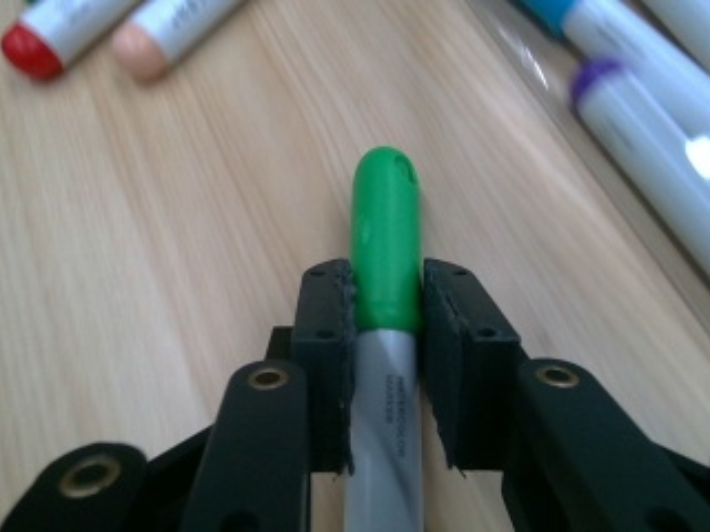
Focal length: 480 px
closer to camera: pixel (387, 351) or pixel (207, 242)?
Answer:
Pixel (387, 351).
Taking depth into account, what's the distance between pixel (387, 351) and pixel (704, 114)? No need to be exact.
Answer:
10 cm.
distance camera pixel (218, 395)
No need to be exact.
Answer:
11 cm.
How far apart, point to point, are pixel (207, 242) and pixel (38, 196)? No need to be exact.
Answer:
5 cm.
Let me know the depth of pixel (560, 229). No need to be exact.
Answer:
12 cm.
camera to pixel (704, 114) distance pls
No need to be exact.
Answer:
12 cm.
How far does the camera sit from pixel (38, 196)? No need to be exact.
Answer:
13 cm.
